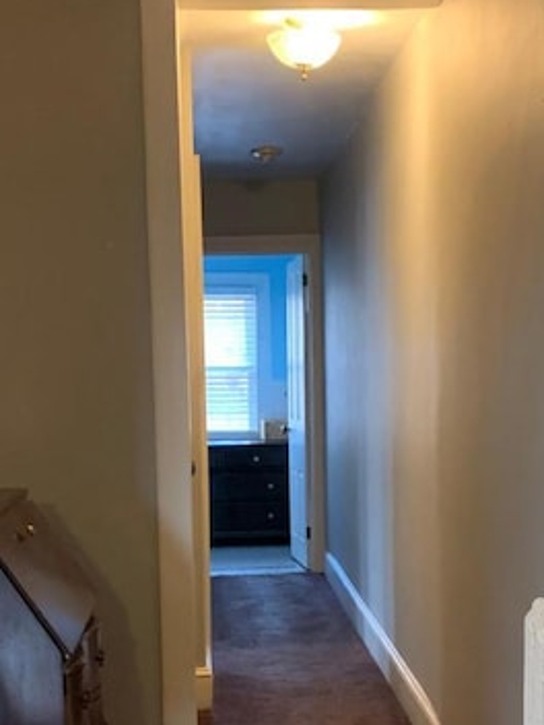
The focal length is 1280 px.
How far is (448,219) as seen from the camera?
3639 millimetres

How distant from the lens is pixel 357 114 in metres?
5.45

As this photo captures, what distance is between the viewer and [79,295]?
3689mm

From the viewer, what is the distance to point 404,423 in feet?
14.7

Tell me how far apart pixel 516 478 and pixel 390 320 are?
2003 millimetres

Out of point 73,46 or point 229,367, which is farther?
point 229,367

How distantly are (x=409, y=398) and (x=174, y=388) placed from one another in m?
1.01

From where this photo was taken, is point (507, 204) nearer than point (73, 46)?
Yes

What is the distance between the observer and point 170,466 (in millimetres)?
3693

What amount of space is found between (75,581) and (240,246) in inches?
168

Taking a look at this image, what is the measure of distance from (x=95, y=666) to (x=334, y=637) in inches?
116

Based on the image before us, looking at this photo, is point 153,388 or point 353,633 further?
point 353,633

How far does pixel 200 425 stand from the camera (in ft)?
15.6

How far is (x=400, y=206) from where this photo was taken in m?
4.53

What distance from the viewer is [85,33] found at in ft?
12.0

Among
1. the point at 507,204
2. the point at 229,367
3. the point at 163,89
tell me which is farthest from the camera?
the point at 229,367

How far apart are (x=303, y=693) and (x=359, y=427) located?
1389 millimetres

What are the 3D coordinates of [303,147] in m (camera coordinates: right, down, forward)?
(0.16, -1.01, 6.24)

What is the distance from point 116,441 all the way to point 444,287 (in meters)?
1.04

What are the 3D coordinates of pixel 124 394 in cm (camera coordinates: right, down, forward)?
(-42, 10, 371)

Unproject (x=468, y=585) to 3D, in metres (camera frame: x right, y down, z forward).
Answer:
(0.53, 0.60, 3.37)

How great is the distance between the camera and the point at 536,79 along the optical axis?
270 cm

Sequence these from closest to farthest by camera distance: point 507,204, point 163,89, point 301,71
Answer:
point 507,204 → point 163,89 → point 301,71
